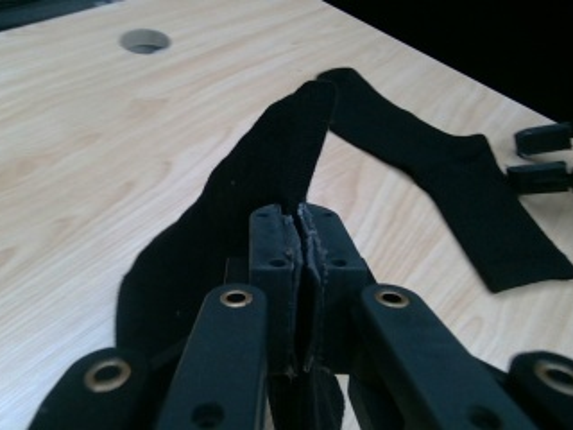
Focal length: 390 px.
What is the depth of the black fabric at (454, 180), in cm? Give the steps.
True size ≈ 25.9 cm
Endpoints: (344, 69), (552, 279)
Size in pixels = √((552 - 344)² + (279 - 69)²) = 296 px
Distance = focal length · true size / size in pixels = 390 · 25.9 / 296 = 34.1 cm
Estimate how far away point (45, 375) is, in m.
0.192
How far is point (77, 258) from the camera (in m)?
0.234
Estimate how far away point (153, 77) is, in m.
0.356
